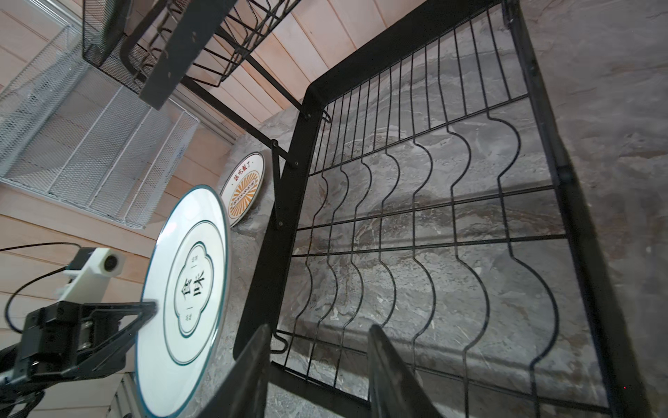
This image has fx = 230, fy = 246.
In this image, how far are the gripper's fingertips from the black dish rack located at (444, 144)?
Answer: approx. 9.7 in
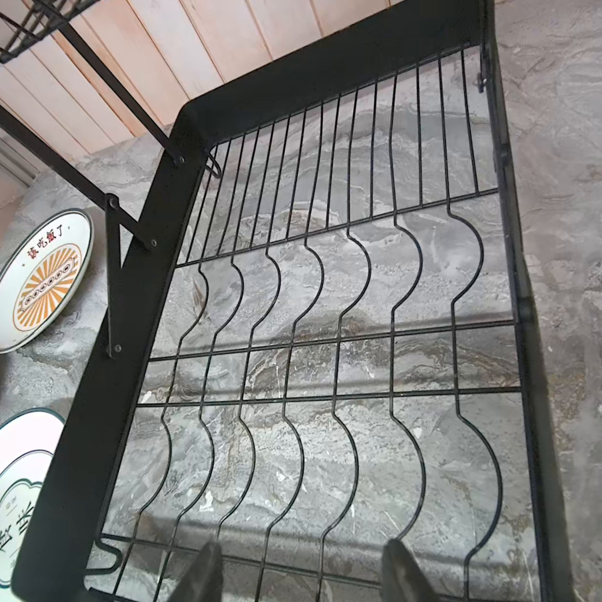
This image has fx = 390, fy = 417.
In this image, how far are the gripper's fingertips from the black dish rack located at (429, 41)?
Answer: approx. 15.1 in
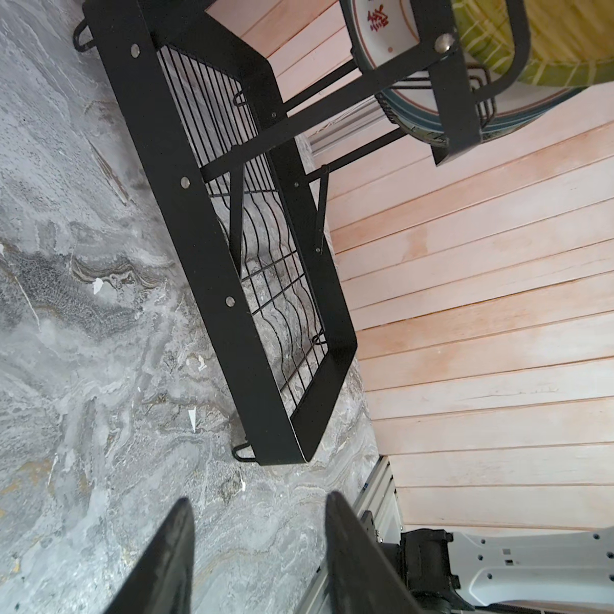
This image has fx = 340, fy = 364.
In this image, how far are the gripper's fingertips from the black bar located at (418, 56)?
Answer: approx. 9.0 in
